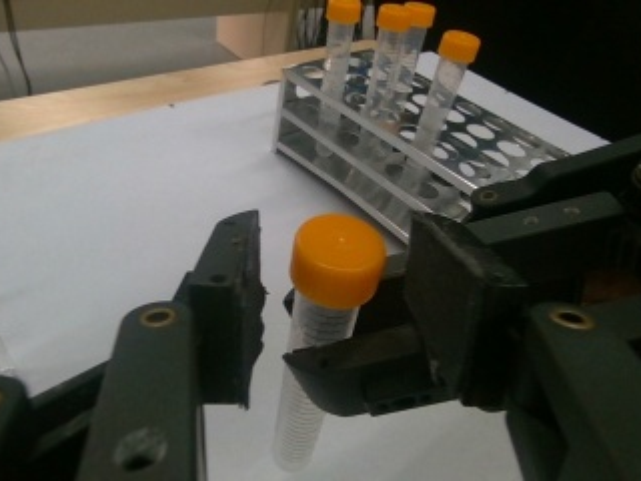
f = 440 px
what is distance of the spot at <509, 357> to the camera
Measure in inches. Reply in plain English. In camera coordinates, the spot at <509, 357> has a depth of 3.0 inches.
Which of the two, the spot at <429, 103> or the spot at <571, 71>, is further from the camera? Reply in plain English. Of the spot at <429, 103> and the spot at <571, 71>, the one farther from the camera is the spot at <571, 71>.
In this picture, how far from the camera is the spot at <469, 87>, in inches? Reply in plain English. The camera is separated from the spot at <469, 87> by 21.7 inches.
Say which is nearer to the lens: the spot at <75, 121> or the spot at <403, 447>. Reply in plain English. Measured from the camera, the closer of the spot at <75, 121> and the spot at <403, 447> is the spot at <403, 447>.
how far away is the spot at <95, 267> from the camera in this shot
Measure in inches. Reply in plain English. The picture puts the spot at <95, 267> at a depth of 9.7 inches.
